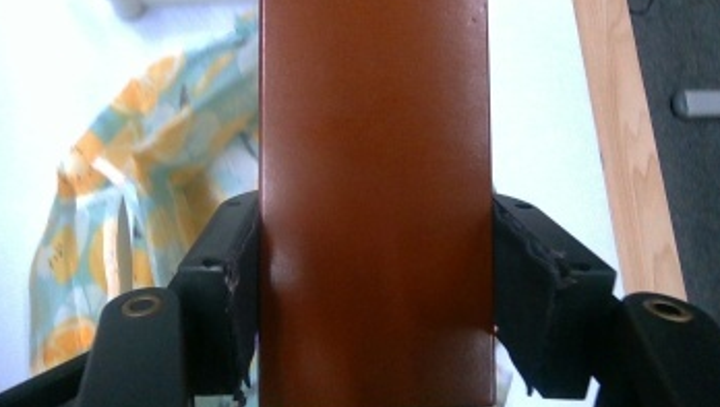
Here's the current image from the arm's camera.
what is distance of the brown box at (377, 166) to the camera
0.09m

What's the distance to the lemon fabric at (139, 195) from the camera position?
0.19m

Can you tell me whether the spot at pixel (534, 321) or the spot at pixel (555, 203) is closer to the camera?
The spot at pixel (534, 321)

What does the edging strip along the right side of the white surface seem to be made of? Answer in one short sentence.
It seems to be made of light-coloured wood or a wood-look material.

Range to the spot at pixel (36, 182)?
0.24m

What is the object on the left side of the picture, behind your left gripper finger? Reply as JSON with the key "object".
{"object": "crumpled cloth with a yellow and orange fruit-like pattern on pale blue-green"}

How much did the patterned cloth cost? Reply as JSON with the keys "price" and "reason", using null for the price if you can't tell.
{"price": null, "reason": "A photo can't show what the cloth cost, and no price tag is visible."}

